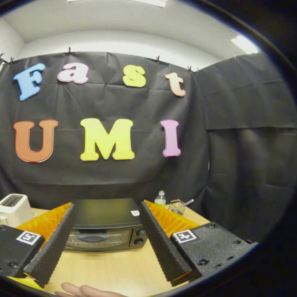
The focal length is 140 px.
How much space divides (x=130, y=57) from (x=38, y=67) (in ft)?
2.550

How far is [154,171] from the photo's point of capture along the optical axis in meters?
0.889

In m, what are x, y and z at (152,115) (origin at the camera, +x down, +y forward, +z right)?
(-0.264, 0.939, 0.037)

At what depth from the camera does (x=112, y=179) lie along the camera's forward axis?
771 mm

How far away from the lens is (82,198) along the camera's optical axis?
685 millimetres

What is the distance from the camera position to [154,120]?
93.8 cm

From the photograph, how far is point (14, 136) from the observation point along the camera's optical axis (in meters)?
0.522

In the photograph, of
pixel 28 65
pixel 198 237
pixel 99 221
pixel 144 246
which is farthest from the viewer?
pixel 28 65

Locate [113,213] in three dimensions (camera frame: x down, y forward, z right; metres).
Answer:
(0.261, 0.411, -0.106)

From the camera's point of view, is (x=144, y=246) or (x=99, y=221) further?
(x=144, y=246)

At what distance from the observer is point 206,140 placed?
3.687ft

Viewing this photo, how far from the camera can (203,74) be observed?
1.101 metres

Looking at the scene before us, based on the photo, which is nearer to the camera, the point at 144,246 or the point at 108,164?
the point at 144,246

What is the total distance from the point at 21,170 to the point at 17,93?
2.039 ft

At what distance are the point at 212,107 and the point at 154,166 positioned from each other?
2.659 ft

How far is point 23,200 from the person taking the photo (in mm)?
370

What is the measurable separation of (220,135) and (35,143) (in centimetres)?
135.5

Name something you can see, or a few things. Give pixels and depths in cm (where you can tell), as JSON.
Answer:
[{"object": "glass", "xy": [178, 206]}, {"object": "small clear bottle", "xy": [160, 198]}, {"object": "black toaster oven", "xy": [104, 224], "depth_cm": 33.2}, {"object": "wooden table", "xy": [108, 268]}, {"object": "white pop-up toaster", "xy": [13, 209], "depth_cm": 27.2}]
